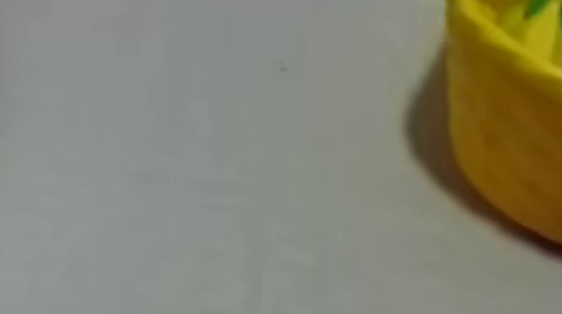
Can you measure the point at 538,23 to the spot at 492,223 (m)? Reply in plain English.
Straight-line distance, the point at 538,23 to the spot at 492,223: 0.119m.
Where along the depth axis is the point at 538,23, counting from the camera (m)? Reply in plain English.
The distance from the camera to the point at 538,23 is 0.383m.
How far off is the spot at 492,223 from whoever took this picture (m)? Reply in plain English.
The picture puts the spot at 492,223 at a depth of 0.341m.
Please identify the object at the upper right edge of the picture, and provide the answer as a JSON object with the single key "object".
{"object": "yellow rounded container"}
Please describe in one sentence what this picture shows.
The picture shows a plain, pale grey surface with a yellow, rounded container, partly out of frame, at the upper right.
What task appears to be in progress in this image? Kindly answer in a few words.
Unclear; no manipulation is visible.
